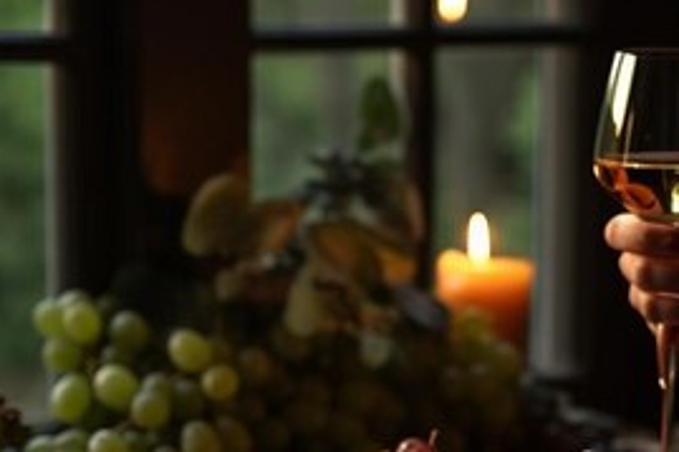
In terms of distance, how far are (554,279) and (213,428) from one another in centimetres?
69

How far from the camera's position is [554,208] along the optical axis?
7.48 feet

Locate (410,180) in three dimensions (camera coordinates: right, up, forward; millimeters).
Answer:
(72, 46, 2006)

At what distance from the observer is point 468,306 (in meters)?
1.95

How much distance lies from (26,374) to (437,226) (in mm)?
1900

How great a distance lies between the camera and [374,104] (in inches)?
74.2

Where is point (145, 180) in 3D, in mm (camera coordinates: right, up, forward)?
(-184, 43, 1891)

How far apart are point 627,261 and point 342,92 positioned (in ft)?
4.40

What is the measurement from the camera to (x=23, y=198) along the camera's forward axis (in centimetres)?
537

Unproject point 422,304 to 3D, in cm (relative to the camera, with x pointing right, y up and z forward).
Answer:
(8, -7, 184)

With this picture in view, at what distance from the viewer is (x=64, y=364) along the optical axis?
1.78m

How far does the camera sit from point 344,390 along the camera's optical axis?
1.79 m

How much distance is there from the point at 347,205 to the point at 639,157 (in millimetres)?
575

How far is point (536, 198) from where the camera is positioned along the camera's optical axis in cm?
230

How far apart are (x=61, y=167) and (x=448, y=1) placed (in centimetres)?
45

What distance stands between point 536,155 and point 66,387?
752mm

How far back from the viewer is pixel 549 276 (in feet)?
7.55

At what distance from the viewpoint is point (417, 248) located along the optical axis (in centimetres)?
209
